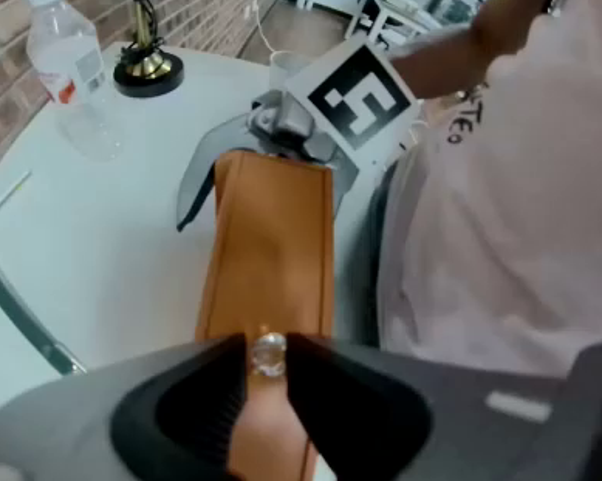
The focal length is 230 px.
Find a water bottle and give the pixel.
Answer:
(70, 64)

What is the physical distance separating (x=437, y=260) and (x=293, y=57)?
0.342 metres

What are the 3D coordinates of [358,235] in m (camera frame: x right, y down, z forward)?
(0.074, -0.006, 0.306)

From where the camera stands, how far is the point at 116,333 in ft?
0.551

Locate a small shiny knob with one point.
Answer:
(266, 356)

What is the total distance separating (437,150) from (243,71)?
1.235ft

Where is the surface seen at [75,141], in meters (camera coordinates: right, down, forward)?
(-0.262, -0.119, 0.181)

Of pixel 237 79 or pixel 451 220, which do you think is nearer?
pixel 451 220

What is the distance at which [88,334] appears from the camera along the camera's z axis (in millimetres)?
156

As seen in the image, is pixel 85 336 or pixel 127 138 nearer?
pixel 85 336

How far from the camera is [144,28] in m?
0.213

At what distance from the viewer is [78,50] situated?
0.104m

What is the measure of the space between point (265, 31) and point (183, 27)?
1470 mm

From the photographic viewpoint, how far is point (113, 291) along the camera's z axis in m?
0.180

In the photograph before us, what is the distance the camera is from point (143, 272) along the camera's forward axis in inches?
7.76

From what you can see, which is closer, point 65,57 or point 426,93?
point 65,57

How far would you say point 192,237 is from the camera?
22.9 centimetres

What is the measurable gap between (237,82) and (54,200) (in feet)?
1.117

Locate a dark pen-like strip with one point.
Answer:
(30, 325)

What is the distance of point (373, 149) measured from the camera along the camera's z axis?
0.495 feet
